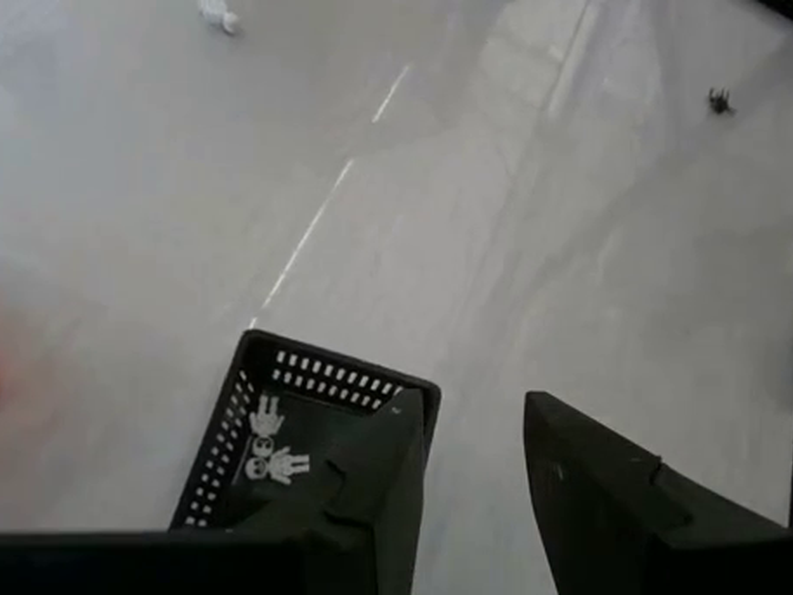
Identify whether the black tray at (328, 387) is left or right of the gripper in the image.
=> left
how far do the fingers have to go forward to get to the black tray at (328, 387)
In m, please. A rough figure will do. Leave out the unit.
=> 0.20
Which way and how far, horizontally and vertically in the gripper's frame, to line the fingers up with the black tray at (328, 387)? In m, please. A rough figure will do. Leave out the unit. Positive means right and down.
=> [-0.07, 0.10]
